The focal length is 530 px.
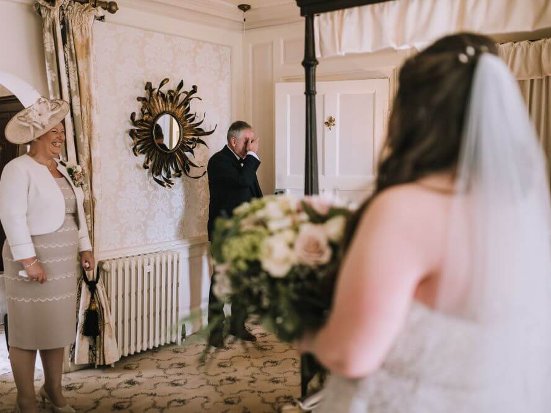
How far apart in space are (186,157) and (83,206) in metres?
1.25

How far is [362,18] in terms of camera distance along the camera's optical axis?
2.41 meters

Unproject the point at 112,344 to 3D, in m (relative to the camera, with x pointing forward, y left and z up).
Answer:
(3.68, 1.13, -0.96)

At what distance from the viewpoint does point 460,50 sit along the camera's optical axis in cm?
114

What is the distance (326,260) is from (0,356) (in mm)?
3630

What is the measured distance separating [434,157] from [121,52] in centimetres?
335

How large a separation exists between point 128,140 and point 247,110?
4.46 feet

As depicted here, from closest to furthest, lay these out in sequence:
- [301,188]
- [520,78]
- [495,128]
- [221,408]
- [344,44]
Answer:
[495,128], [344,44], [221,408], [520,78], [301,188]

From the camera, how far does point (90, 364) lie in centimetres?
379

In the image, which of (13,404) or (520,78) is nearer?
(13,404)

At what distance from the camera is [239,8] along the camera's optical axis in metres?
4.78

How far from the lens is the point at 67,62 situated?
3.42 metres

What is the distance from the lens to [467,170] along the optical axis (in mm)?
1101

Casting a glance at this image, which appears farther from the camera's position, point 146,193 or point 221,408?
point 146,193

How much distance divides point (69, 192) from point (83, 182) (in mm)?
239

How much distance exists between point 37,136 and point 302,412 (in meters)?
2.04

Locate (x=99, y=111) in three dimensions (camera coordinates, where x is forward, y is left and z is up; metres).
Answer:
(3.69, 1.23, 0.66)

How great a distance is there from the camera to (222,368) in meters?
3.78

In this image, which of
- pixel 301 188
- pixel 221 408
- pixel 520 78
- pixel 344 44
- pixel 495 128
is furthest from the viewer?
pixel 301 188

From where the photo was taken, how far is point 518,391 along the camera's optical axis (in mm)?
1229

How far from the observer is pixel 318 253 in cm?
132

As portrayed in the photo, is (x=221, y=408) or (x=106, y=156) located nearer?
(x=221, y=408)

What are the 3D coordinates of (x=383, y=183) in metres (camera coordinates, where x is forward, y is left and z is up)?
(1.21, -0.24, 0.05)
